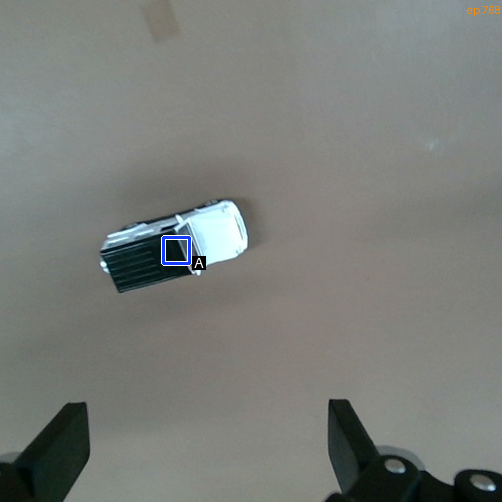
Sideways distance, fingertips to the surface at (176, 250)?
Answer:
4.1 centimetres to the left or so.
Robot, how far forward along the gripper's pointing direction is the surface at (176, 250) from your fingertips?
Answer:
18.3 centimetres ahead.
